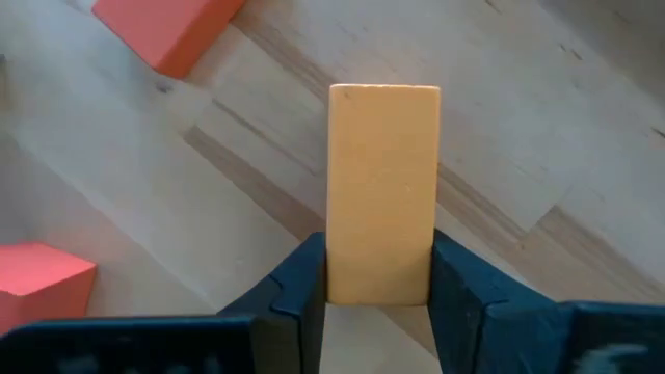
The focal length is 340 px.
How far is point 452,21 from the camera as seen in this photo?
0.374 feet

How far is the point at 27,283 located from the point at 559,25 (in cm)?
19.5

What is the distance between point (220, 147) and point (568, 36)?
0.415ft

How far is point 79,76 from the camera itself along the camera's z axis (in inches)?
4.95

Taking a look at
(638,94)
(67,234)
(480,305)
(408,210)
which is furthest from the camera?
(67,234)

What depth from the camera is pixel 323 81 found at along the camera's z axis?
0.392ft

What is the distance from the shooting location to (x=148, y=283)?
5.22 inches

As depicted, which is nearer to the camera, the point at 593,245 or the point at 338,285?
the point at 338,285

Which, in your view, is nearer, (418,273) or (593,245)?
(418,273)

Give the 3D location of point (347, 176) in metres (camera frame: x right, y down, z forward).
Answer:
(0.003, -0.003, 0.090)

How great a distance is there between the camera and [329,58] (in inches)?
4.66

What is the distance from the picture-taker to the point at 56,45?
0.411 ft

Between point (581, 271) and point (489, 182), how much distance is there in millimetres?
46

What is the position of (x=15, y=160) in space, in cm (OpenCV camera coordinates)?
(-12.7, -1.1, 13.1)

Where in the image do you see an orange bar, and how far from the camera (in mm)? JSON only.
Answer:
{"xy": [383, 192], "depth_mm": 90}

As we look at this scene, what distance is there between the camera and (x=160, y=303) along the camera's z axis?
0.437 feet

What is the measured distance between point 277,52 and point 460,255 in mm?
90

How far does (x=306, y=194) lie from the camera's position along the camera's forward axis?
124 mm
